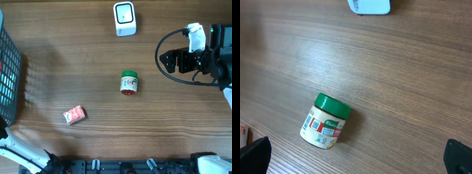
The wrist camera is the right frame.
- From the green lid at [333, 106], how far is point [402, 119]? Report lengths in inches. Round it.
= 5
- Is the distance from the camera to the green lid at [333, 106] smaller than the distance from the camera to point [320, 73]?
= yes
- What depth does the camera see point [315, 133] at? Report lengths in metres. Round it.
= 0.30
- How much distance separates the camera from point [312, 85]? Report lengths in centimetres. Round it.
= 40
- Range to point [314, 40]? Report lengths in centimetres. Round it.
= 43
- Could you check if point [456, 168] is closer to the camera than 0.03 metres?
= no
